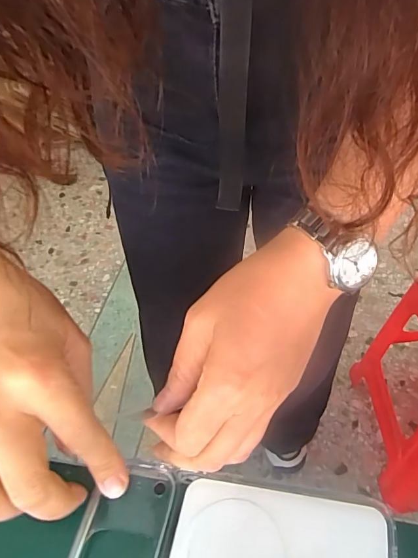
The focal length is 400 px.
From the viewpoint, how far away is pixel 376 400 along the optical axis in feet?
2.874

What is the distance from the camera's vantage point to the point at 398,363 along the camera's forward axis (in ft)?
3.487

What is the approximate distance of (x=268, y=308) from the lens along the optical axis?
0.665ft

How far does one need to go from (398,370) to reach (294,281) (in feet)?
3.258

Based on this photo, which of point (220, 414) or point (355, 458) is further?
point (355, 458)

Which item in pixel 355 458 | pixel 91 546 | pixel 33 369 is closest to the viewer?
pixel 33 369

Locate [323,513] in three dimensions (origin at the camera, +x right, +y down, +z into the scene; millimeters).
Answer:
(61, 125, 207)

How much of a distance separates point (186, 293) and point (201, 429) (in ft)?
0.710

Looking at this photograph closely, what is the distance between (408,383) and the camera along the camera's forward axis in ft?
3.323

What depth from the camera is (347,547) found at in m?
0.196

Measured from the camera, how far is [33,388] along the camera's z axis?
194 millimetres

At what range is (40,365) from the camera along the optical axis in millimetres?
198

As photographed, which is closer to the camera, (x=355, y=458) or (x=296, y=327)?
(x=296, y=327)

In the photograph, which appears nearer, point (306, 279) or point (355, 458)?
point (306, 279)

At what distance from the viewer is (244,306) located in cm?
20.4

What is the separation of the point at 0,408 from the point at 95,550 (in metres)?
0.100

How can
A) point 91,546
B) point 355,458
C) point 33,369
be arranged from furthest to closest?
1. point 355,458
2. point 91,546
3. point 33,369

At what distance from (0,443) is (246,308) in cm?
12.6

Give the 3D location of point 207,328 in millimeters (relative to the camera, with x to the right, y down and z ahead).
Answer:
(0, 26, 215)

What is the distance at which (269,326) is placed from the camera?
0.659 ft

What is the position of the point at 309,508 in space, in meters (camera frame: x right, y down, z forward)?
(0.054, 0.124, 0.210)

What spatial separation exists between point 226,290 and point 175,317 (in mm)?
194

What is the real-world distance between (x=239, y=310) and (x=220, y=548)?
123 mm
